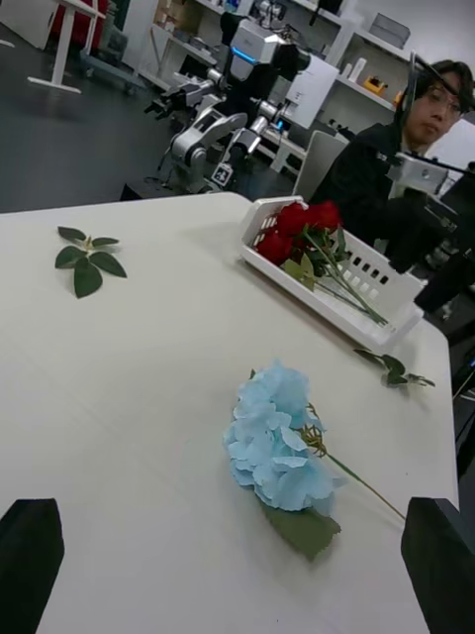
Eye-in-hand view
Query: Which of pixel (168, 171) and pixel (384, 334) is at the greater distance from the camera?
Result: pixel (168, 171)
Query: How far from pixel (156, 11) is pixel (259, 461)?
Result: about 7.343 m
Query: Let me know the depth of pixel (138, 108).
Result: about 4.888 m
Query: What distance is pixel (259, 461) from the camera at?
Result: about 0.368 m
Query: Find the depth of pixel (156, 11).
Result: about 5.813 m
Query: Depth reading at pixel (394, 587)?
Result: about 0.362 m
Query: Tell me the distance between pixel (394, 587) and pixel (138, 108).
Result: about 5.555 m
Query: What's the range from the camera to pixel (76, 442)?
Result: about 0.333 m
